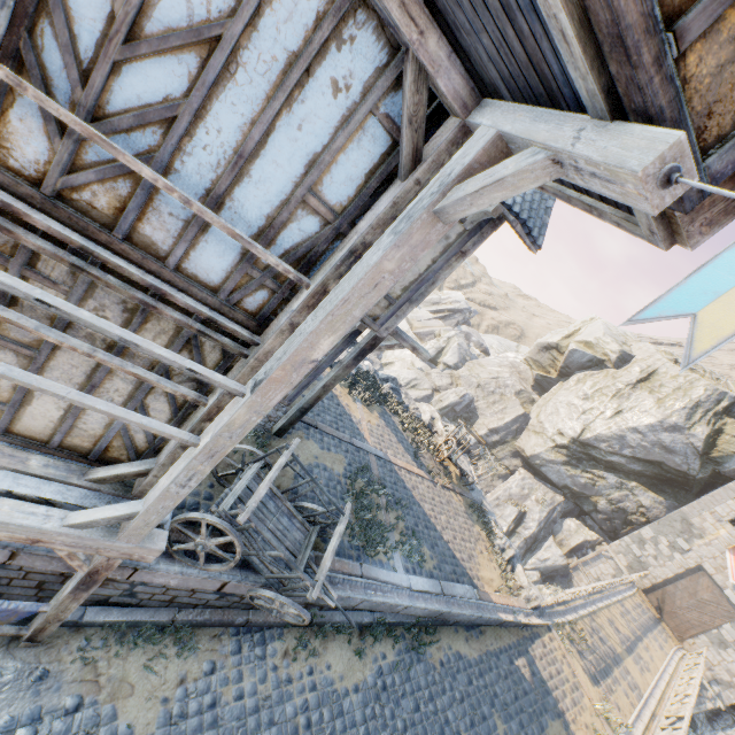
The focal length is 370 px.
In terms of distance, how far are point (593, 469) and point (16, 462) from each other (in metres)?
33.9

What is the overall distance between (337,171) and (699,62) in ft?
7.96

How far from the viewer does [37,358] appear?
3766 millimetres

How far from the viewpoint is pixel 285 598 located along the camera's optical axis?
235 inches

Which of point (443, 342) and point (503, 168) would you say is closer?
point (503, 168)

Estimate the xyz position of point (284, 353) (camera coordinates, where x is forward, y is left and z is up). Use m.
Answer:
(3.28, 0.74, 0.13)

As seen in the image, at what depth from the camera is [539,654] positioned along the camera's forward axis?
1156 cm

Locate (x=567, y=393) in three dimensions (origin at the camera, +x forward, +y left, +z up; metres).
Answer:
(33.41, -18.22, -2.35)

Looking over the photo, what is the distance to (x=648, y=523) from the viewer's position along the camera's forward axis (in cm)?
2691

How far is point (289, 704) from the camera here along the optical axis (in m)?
7.08

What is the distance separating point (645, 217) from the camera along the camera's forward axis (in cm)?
212

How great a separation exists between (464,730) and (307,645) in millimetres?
4386

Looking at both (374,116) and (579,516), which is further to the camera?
(579,516)

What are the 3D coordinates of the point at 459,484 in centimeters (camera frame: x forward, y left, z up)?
(1545, -389, -490)

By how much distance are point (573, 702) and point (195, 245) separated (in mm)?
15567

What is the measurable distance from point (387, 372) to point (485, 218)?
31.0 m

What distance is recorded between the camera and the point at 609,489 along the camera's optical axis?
2834cm

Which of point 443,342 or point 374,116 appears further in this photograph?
point 443,342

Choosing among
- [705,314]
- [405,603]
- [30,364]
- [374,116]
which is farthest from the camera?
[405,603]

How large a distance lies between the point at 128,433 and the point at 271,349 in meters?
2.41

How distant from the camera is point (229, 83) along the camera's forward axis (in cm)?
273

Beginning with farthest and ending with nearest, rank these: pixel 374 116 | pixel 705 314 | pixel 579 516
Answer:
pixel 579 516, pixel 374 116, pixel 705 314

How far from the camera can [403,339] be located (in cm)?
808
